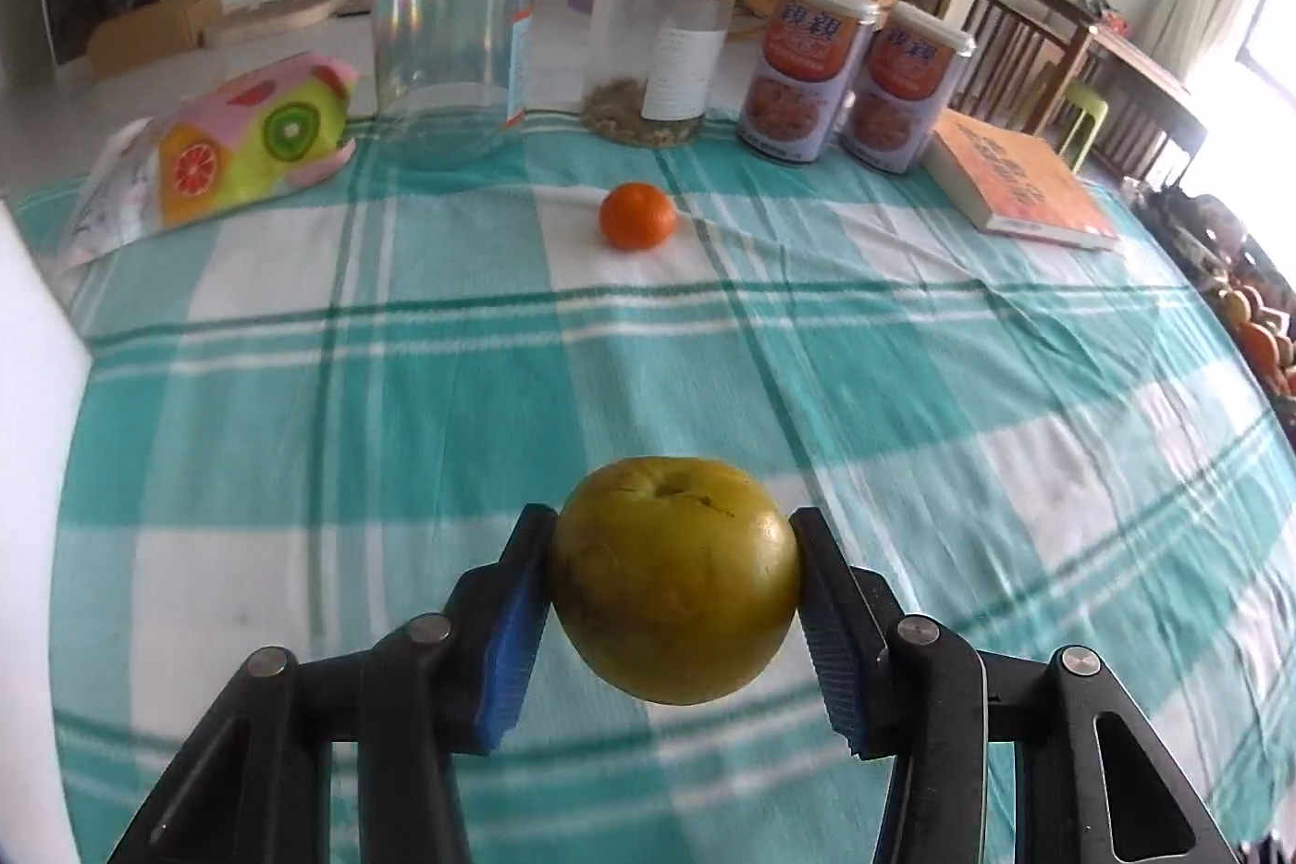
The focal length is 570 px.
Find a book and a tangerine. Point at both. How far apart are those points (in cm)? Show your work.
Book: at (1014, 181), depth: about 38.5 cm
Tangerine: at (638, 214), depth: about 25.4 cm
Offset across the image: about 30.6 cm
Depth offset = 38.5 - 25.4 = 13.1 cm
Distance = sqrt(offset across the image^2 + depth offset^2) = sqrt(30.6^2 + 13.1^2) = 33.3 cm
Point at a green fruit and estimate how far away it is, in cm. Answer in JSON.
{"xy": [676, 577], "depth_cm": 8.8}
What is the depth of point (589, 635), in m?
0.09
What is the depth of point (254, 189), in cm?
23.0
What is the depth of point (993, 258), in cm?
34.4
